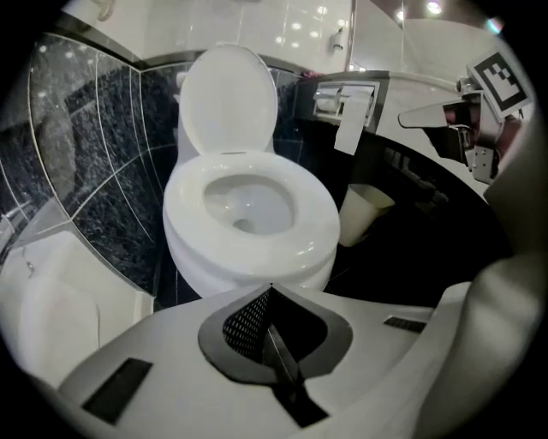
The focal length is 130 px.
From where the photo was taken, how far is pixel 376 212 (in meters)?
0.499

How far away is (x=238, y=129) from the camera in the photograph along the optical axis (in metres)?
0.415

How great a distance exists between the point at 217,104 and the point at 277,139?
461mm

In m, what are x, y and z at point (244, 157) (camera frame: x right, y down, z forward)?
(-0.093, -0.205, 0.415)

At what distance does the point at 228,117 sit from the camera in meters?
0.382

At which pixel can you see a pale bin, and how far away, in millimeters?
[365,210], 515 millimeters

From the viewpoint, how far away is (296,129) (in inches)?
28.64

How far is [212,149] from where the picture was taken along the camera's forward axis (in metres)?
0.407

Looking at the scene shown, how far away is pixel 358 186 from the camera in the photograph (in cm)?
64.3

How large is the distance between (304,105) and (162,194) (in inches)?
38.18

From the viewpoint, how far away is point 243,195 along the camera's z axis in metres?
0.445

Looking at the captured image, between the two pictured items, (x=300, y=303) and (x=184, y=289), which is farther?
(x=184, y=289)

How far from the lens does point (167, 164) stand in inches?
22.55

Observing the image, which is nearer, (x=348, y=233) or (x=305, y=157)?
(x=348, y=233)

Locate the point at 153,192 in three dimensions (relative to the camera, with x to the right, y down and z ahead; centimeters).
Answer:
(-63.0, -13.3, 54.3)

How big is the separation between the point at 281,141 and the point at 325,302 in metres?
0.869

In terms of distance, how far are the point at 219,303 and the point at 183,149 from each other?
56.0cm

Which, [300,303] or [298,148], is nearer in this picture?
[300,303]
